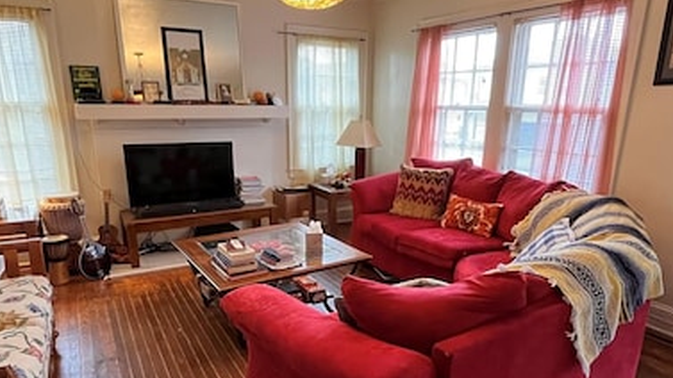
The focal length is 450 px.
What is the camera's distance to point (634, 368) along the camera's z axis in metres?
1.68

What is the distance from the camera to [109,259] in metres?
3.68

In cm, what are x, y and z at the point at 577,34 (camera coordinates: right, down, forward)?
(169, -106, 323)

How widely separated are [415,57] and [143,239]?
326 cm

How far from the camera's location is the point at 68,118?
392 centimetres

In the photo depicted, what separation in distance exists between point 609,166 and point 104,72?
161 inches

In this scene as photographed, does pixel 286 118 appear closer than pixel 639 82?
No

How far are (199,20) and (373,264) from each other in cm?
276

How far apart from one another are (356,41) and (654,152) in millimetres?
3271

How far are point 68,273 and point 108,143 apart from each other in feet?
3.94

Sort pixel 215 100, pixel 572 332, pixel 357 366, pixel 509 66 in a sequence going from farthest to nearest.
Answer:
pixel 215 100
pixel 509 66
pixel 572 332
pixel 357 366

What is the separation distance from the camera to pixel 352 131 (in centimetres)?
455

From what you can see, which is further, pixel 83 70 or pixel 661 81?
pixel 83 70

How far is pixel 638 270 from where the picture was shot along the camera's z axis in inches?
58.0

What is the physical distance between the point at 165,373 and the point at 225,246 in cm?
77

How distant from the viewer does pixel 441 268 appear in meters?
2.90

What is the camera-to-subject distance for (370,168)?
542cm

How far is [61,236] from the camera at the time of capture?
11.5 feet

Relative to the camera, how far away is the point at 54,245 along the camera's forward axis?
134 inches

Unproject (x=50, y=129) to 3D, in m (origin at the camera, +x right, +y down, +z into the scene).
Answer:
(-2.39, -0.48, 3.86)

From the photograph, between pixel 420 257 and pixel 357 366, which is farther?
pixel 420 257

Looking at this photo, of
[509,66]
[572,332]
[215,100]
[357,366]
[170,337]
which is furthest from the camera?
[215,100]

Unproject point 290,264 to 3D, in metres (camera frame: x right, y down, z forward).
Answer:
(-0.27, 0.46, 2.63)
